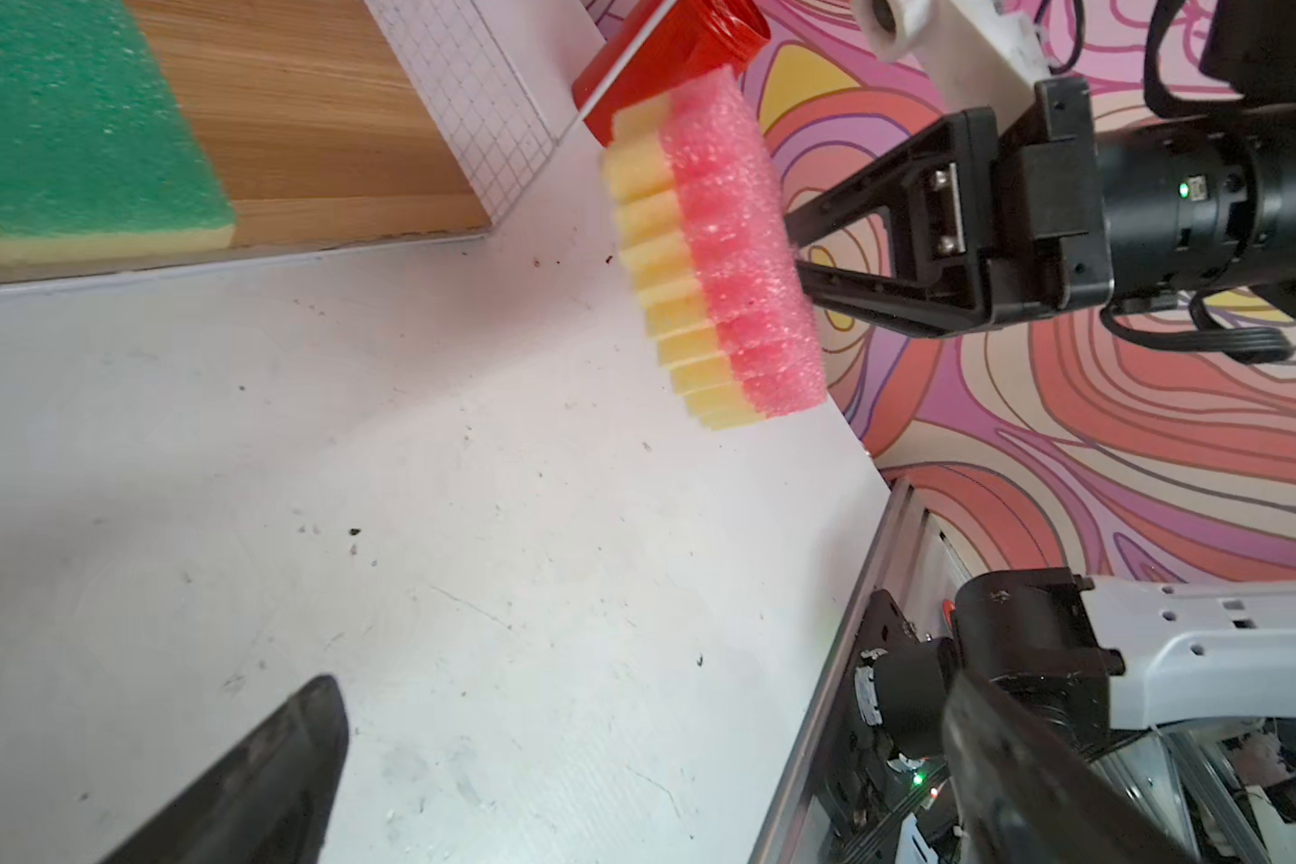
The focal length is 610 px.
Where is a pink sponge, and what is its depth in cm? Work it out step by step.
Location: (708, 256)
Opposite edges: (632, 272), (785, 233)
Apparent size = √((785 − 632)² + (272 − 233)²) = 158 px
Actual size ≈ 4.7 cm
Distance = focal length × actual size / apparent size = 610 × 4.7 / 158 = 18.1 cm
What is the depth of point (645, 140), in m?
0.17
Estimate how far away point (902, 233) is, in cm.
22.8
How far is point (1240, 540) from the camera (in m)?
0.54
